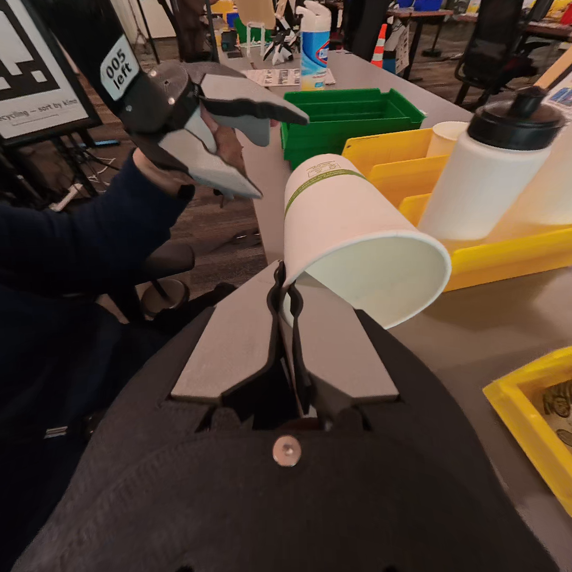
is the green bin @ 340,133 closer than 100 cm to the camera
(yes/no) Yes
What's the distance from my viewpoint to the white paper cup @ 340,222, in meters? 0.111 m
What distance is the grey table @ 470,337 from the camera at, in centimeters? 30.2 cm
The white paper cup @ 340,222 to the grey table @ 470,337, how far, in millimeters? 296 mm
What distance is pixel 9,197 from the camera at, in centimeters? 169.3 cm
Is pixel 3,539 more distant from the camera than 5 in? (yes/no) Yes
